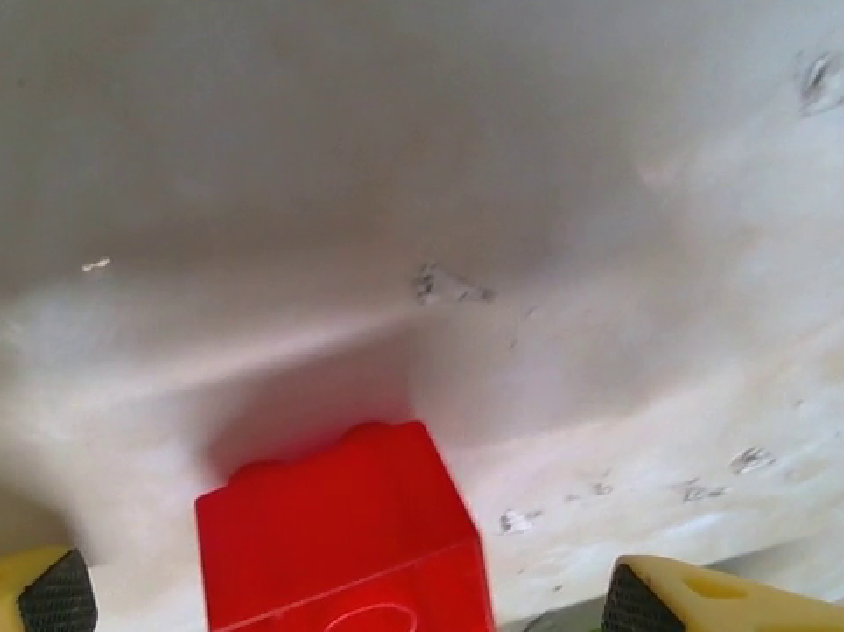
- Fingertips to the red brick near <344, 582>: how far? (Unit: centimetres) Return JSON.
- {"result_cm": 1.8}
